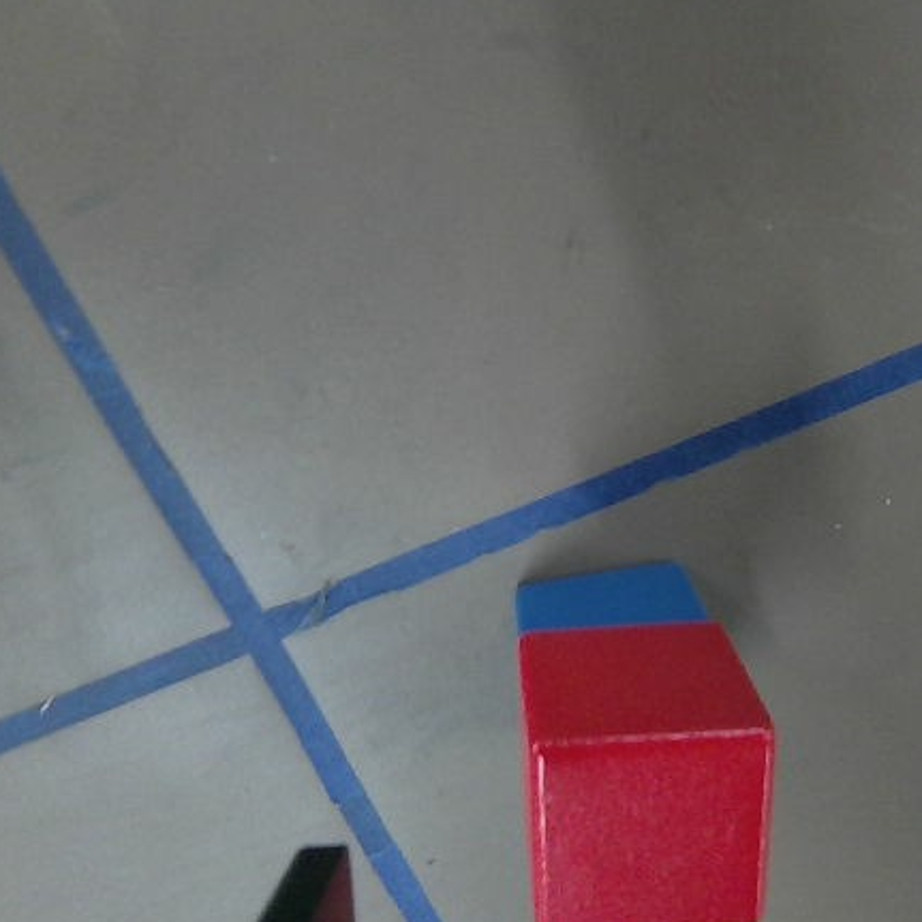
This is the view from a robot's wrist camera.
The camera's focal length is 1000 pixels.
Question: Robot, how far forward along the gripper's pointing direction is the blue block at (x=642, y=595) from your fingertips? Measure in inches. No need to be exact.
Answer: 4 inches

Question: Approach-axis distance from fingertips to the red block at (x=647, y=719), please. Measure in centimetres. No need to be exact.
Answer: 4 centimetres

